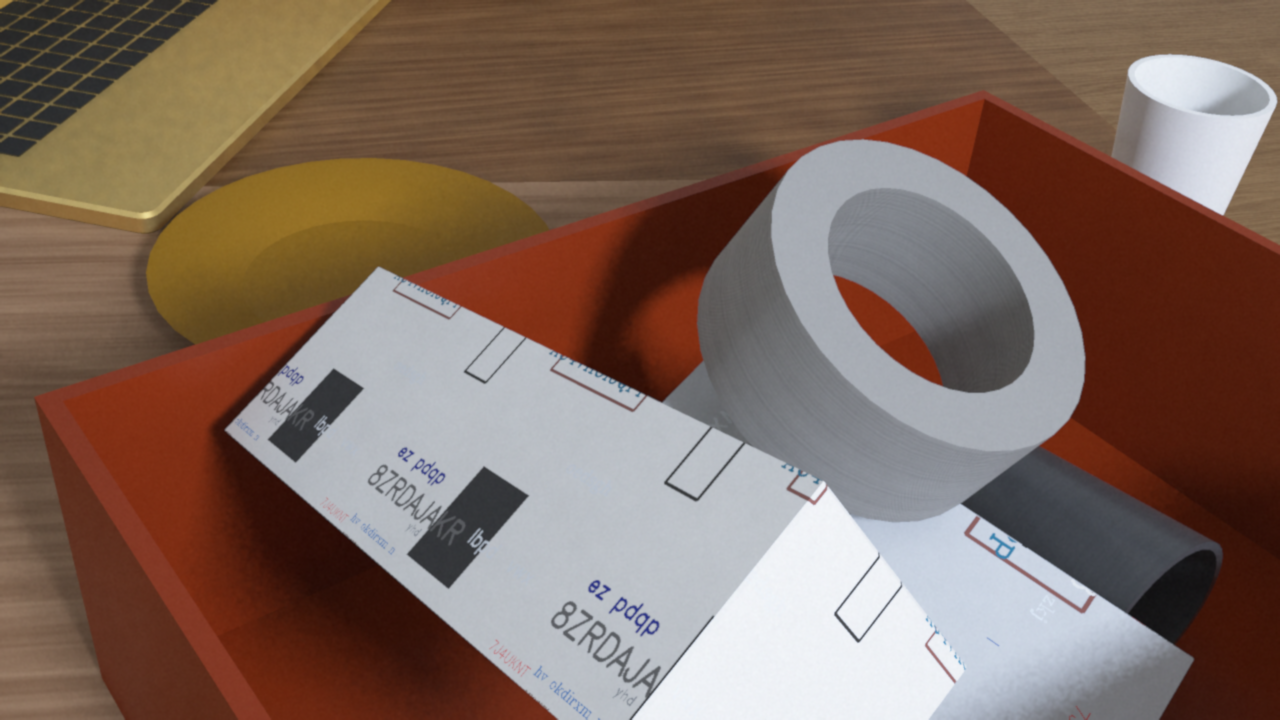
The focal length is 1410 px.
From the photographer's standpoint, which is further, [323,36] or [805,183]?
[323,36]

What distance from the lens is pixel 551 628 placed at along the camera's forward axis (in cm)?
29.1

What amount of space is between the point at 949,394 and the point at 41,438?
1.196ft

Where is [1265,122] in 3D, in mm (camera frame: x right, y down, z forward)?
(279, -106, 629)

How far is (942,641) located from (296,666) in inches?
9.90

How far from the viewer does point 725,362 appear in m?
0.434

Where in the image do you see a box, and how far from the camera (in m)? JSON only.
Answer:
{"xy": [590, 526], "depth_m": 0.305}

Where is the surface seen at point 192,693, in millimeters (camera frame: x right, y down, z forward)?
(-111, 83, 350)

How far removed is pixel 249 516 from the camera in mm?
466

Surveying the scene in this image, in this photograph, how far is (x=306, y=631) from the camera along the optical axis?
0.490 metres

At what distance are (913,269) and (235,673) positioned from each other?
26.5cm

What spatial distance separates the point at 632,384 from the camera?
1.816ft

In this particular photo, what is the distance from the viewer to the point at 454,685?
476 millimetres

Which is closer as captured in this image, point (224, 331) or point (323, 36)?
point (224, 331)

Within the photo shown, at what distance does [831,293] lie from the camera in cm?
41.4

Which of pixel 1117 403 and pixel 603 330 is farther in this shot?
pixel 1117 403

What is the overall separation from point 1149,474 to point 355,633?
0.330m

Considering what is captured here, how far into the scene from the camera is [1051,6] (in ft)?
11.012
